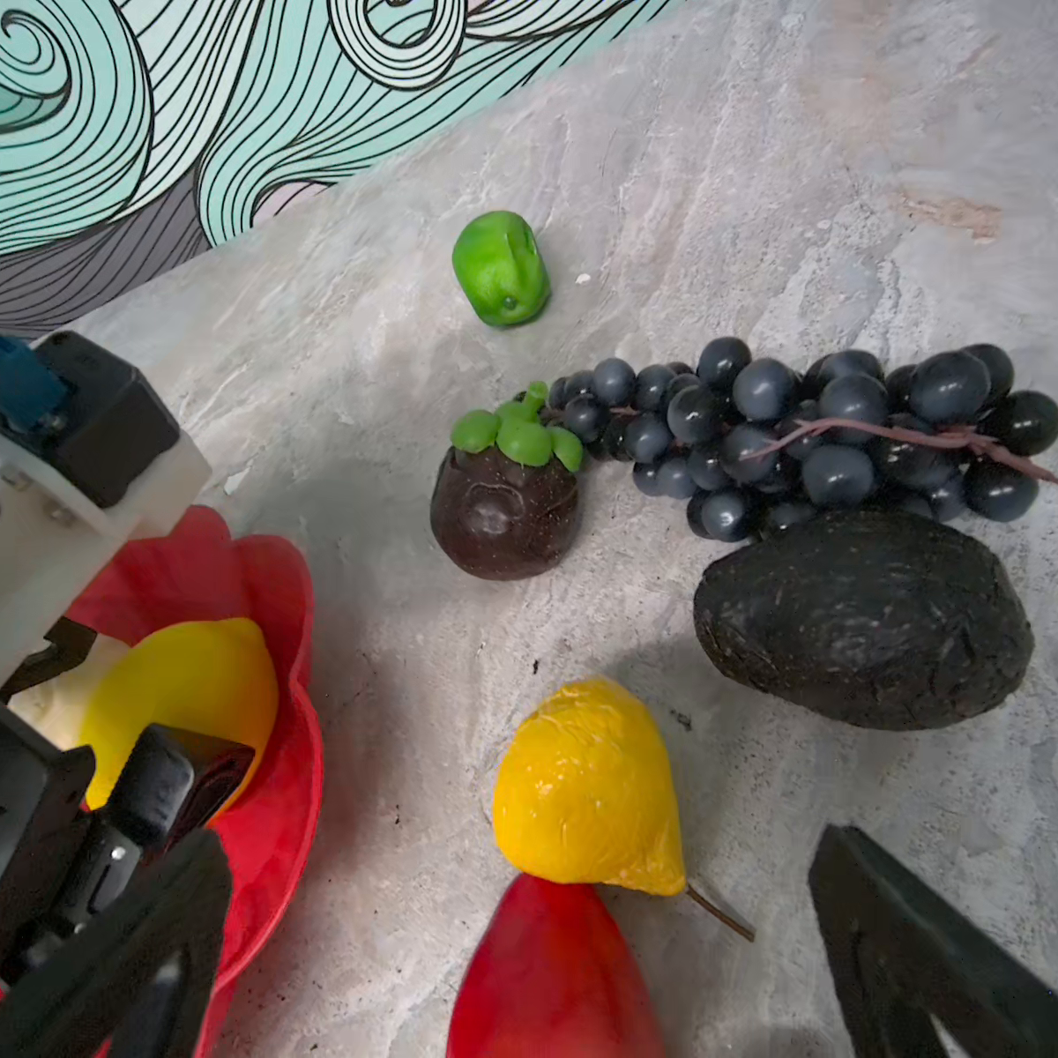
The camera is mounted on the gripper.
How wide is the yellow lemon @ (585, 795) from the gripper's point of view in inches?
approx. 2.0 inches
